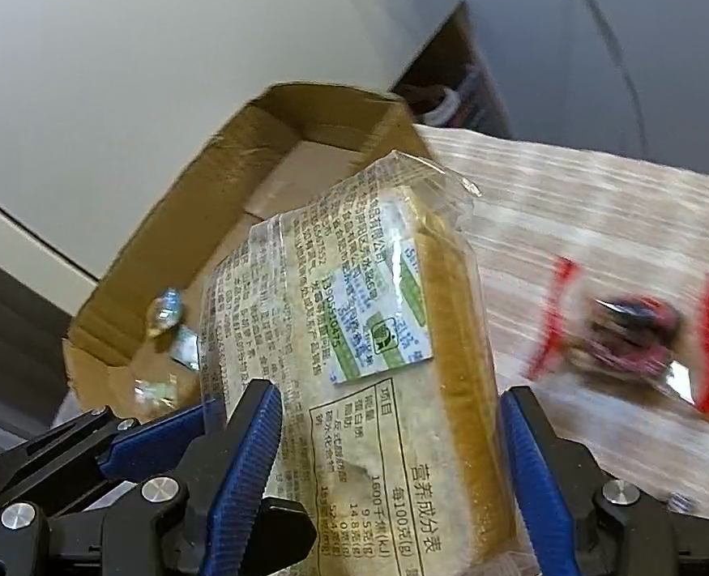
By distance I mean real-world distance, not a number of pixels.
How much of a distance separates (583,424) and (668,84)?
23.61 inches

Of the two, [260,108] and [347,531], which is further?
[260,108]

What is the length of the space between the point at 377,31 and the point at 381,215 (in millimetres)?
549

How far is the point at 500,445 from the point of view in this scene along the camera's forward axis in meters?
0.106

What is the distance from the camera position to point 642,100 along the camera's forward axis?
610 millimetres

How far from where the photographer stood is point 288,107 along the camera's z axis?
378 millimetres

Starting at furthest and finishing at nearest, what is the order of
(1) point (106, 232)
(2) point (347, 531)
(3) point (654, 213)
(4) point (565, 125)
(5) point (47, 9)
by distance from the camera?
(4) point (565, 125), (1) point (106, 232), (5) point (47, 9), (3) point (654, 213), (2) point (347, 531)

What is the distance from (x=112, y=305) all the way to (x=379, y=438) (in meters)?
0.312

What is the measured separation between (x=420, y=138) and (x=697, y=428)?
20.9 centimetres

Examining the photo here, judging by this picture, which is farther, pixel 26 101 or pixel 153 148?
pixel 153 148

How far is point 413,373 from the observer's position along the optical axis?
0.363 ft

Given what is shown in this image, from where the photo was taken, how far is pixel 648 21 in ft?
1.604

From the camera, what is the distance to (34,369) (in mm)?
528

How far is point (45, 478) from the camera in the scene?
13.5 cm

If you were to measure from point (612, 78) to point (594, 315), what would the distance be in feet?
1.999

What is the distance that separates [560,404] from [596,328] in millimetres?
41

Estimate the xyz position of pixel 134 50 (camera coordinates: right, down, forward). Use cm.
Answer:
(-20.9, -21.8, 39.4)

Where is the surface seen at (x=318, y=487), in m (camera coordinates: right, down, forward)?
(-0.010, 0.050, 0.119)

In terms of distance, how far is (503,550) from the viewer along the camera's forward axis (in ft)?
0.320

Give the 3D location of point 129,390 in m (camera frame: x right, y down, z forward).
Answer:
(-0.169, 0.078, 0.342)

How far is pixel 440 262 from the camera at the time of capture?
4.68 inches

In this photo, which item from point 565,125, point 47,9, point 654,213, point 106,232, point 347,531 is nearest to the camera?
point 347,531

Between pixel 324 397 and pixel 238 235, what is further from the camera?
pixel 238 235
